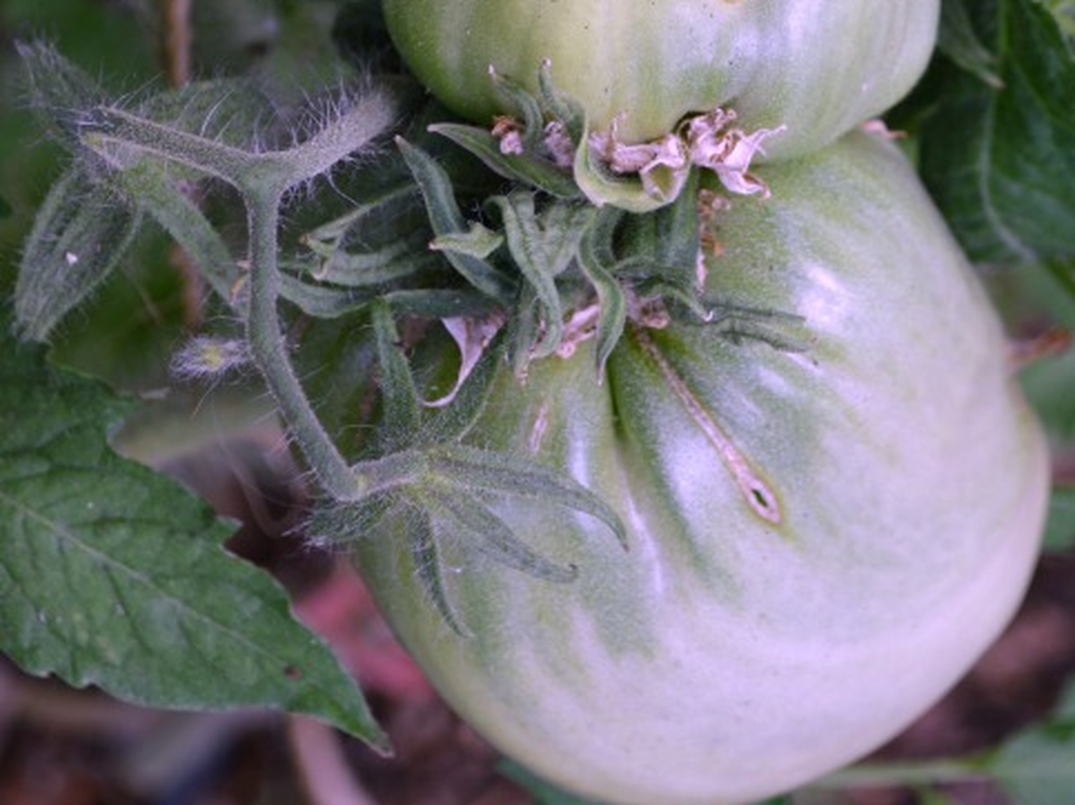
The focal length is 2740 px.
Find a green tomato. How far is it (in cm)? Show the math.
Location: (753, 510)
Opposite edges: (526, 763), (967, 270)
Apparent size = sqrt((967 - 526)^2 + (763 - 270)^2) = 661 px
Real size ≈ 8.4 cm
Distance from the camera = focal length * real size / apparent size = 2740 * 8.4 / 661 = 34.8 cm
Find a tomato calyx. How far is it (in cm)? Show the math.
Location: (606, 154)
Opposite edges: (432, 127), (753, 163)
Apparent size = sqrt((753 - 432)^2 + (163 - 127)^2) = 323 px
Real size ≈ 3.9 cm
Distance from the camera = focal length * real size / apparent size = 2740 * 3.9 / 323 = 33.1 cm
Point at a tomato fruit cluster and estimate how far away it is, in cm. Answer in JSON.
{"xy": [688, 432], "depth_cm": 34.3}
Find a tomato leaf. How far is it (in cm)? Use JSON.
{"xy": [1013, 114], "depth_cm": 37.1}
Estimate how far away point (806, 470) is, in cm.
34.4
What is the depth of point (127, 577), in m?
0.338
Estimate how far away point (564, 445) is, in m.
0.340
